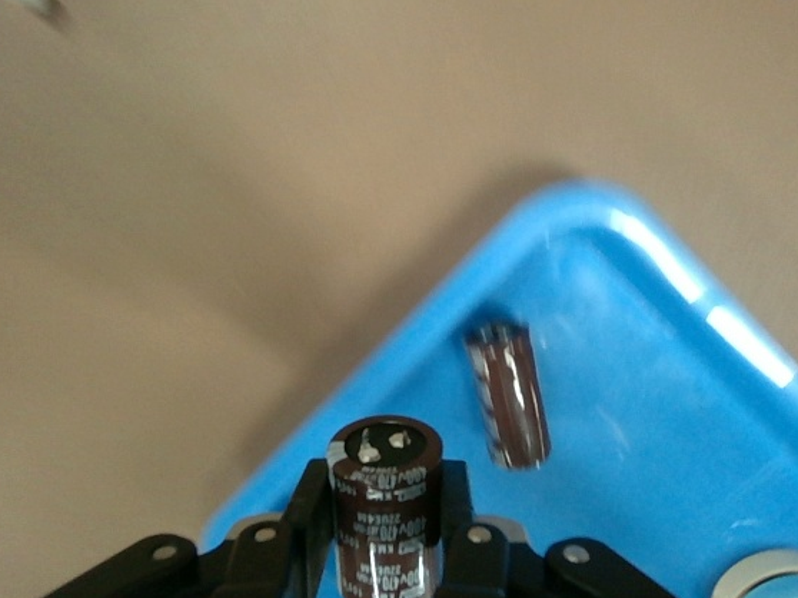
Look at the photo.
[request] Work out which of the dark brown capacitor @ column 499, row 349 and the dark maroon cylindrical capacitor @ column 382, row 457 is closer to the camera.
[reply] That's the dark maroon cylindrical capacitor.
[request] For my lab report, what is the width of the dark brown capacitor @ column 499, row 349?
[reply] About 2.4cm across.
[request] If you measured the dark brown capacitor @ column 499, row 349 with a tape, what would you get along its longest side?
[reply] Probably 6.4cm.
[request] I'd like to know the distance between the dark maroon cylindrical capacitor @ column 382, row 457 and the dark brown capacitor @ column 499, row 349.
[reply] 10.0cm
